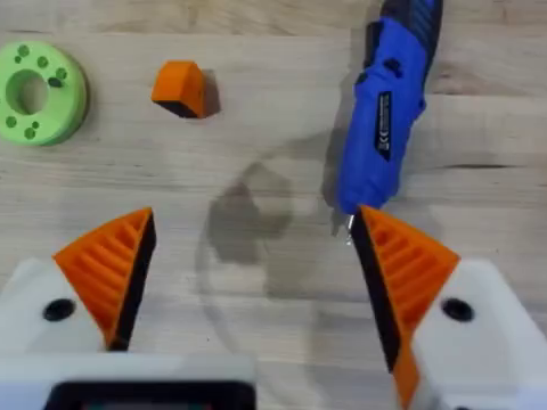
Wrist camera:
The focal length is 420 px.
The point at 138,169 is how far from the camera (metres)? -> Approximately 0.361 metres.
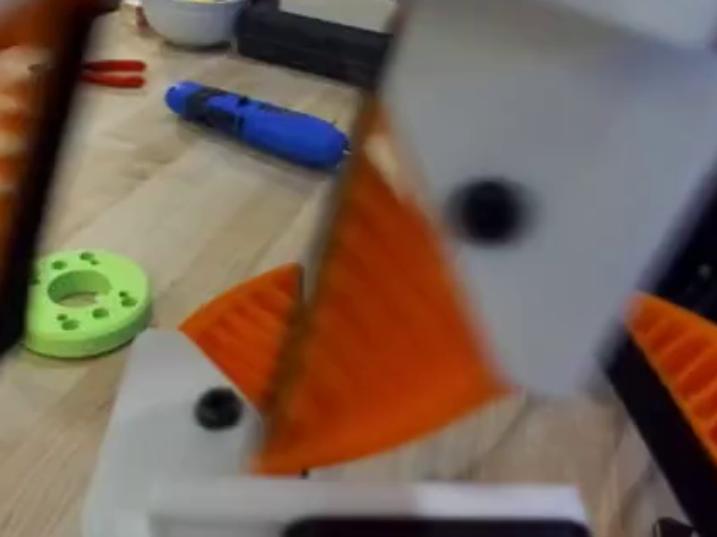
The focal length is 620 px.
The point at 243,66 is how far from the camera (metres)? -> Approximately 0.799 metres.
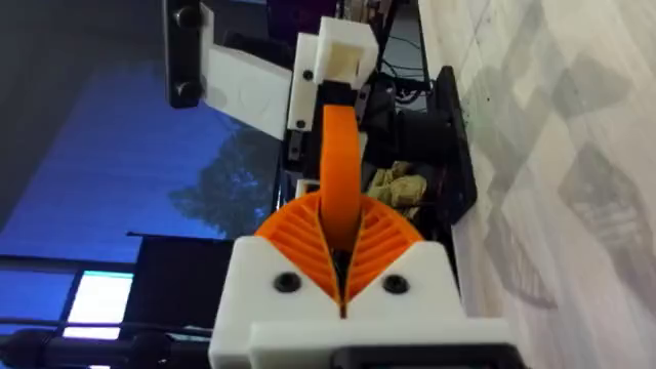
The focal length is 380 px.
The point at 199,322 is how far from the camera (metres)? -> Approximately 1.649 metres.
